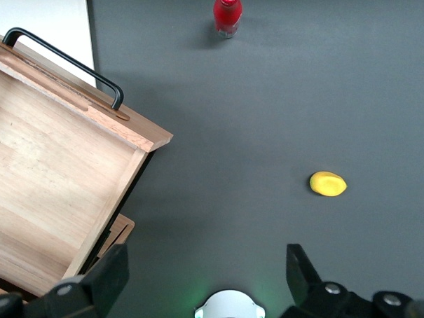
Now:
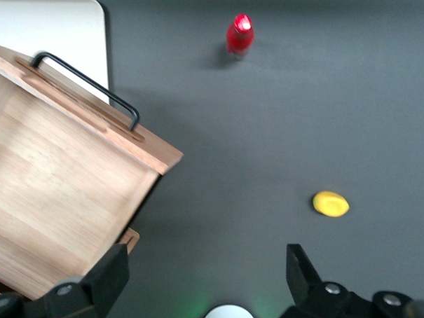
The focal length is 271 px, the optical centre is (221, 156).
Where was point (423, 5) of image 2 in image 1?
out of view
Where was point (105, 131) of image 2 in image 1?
[86, 109]
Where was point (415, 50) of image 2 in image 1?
[410, 21]
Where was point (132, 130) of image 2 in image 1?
[116, 110]
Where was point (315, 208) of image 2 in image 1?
[312, 188]
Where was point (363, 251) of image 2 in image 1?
[362, 230]
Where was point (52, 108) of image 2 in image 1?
[33, 91]
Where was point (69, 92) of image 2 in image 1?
[47, 71]
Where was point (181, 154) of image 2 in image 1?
[171, 135]
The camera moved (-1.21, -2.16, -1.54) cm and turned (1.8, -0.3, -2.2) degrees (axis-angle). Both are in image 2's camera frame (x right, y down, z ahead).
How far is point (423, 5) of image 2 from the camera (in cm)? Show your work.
In image 1: out of view, so can't triangulate
Depth: about 60.2 cm
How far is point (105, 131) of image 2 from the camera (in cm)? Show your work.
In image 1: (86, 109)
Lens distortion: small
Without the rotation = (86, 109) rotated by (-1.8, 0.3, 2.2) degrees = (90, 113)
Parallax in y = 113 - 131 = -18 px
Pixels from centre = 113 - 156 = -43 px
Depth = (focal length * move down - pixels from centre * move ahead) / parallax = (271 * (-2.16) - (-43) * (-1.54)) / (-18) = (-585.36 - 66.22) / (-18) = -651.58 / (-18) = 36.2 cm
